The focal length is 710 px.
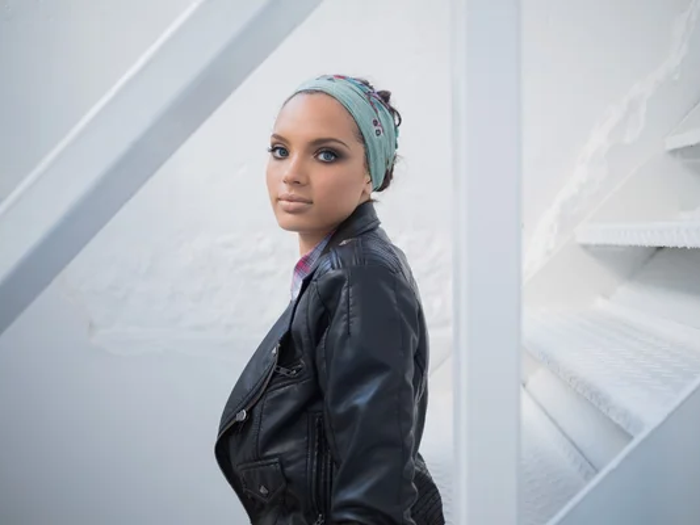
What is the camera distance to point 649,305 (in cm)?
142

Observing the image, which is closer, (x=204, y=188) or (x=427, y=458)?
(x=427, y=458)

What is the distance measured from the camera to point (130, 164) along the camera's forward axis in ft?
1.96

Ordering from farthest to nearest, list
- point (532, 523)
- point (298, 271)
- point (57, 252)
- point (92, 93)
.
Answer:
1. point (92, 93)
2. point (532, 523)
3. point (298, 271)
4. point (57, 252)

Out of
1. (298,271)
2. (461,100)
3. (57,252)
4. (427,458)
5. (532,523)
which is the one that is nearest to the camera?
(461,100)

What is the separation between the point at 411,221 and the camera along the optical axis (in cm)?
179

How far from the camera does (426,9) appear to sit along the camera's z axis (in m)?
1.71

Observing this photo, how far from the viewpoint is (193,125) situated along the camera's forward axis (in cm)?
63

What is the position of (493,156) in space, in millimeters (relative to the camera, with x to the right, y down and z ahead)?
(94, -69, 465)

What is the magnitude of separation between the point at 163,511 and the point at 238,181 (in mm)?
850

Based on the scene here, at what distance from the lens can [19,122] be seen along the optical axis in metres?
1.66

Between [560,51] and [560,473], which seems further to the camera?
[560,51]

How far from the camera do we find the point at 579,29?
1.78 metres

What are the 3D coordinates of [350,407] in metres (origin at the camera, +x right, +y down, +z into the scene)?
(0.00, 0.12, 0.57)

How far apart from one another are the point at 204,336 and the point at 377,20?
87 cm

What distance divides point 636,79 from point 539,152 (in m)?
0.30

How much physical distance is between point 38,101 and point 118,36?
239 millimetres

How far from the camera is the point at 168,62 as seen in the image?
58 centimetres

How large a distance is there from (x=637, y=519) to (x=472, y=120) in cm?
57

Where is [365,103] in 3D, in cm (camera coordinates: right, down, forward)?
(2, -16, 72)

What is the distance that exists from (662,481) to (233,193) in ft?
3.94

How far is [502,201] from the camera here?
0.47m
